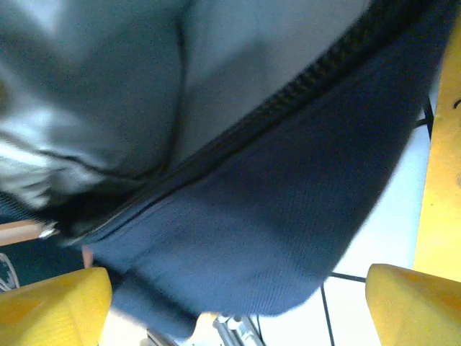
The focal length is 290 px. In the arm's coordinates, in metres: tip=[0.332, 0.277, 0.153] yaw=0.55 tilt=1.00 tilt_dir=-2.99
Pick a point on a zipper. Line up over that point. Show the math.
Zipper: at (349, 54)
Going straight down, the gripper lands at: (421, 214)
Gap right in the picture ≈ 0.020 m (as if seen from straight overhead; perspective puts the point's pixel left of the landing spot)
Gap up in the picture ≈ 0.070 m
Picture right, in the arm's axes = (cos(yaw), sin(yaw)) = (cos(0.55), sin(0.55)) = (0.853, 0.523)
Picture up, in the arm's axes = (-sin(yaw), cos(yaw)) = (-0.523, 0.853)
Move = gap right × picture right + gap up × picture up = 0.020 × (0.853, 0.523) + 0.070 × (-0.523, 0.853) = (-0.020, 0.070) m
Target = tip + move = (0.332, 0.277) + (-0.020, 0.070) = (0.312, 0.347) m
Length of the move = √((-0.020)² + 0.070²) = 0.073 m
Lined up before the move (within 0.02 m)? 0.073 ≥ 0.02, so no
